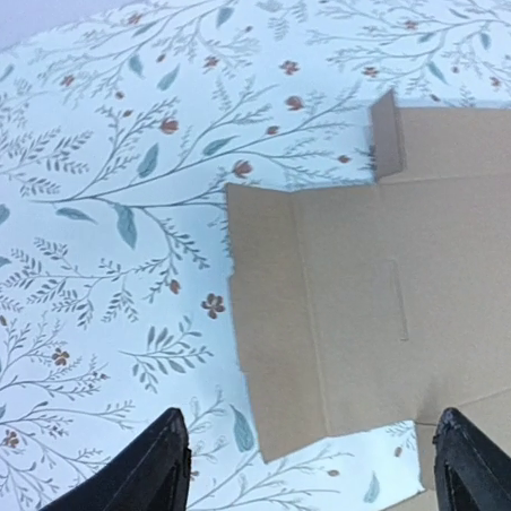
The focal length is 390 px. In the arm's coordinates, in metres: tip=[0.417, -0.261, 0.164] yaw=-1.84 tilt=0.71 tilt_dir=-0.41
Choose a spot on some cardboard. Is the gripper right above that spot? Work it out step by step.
Cardboard: pixel (484, 282)
Where the gripper would land: (284, 378)
Gap right in the picture: about 0.160 m
Gap up in the picture: about 0.065 m
Picture right, in the arm's axes = (cos(yaw), sin(yaw)) = (cos(-1.84), sin(-1.84)) = (-0.266, -0.964)
Picture up, in the arm's axes = (-sin(yaw), cos(yaw)) = (0.964, -0.266)
Move = gap right * picture right + gap up * picture up = 0.160 * (-0.266, -0.964) + 0.065 * (0.964, -0.266) = (0.020, -0.172) m
Goal = tip + move = (0.417, -0.261) + (0.020, -0.172) = (0.437, -0.433) m
Distance to move = sqrt(0.020^2 + (-0.172)^2) = 0.173 m
Lined up (within 0.02 m)? 0.173 >= 0.02, so no
